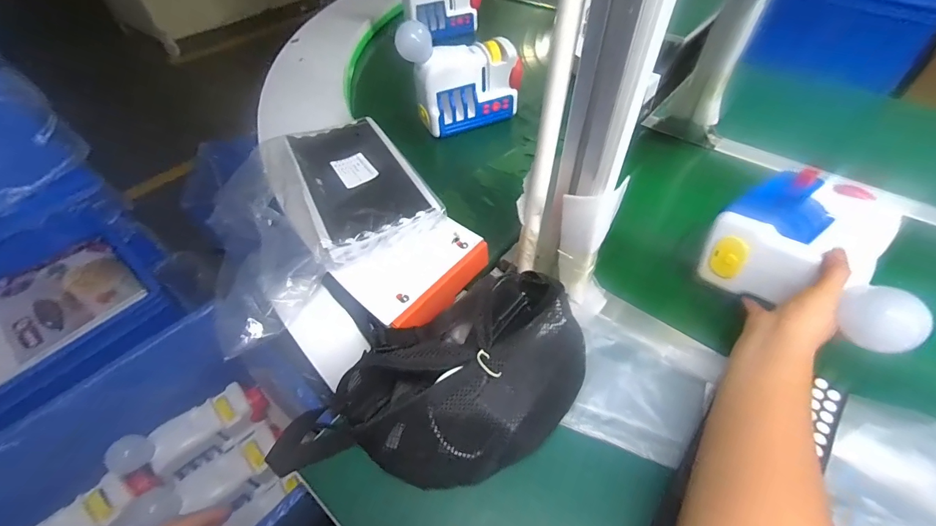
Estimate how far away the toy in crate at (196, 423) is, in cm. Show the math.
Endpoints: (111, 472), (265, 397)
Actual size ≈ 32.8 cm
Size in pixels = sqrt((265 - 111)^2 + (472 - 397)^2) = 171 px
Focal length ≈ 390 px
Depth = focal length * actual size / size in pixels = 390 * 32.8 / 171 = 74.8 cm
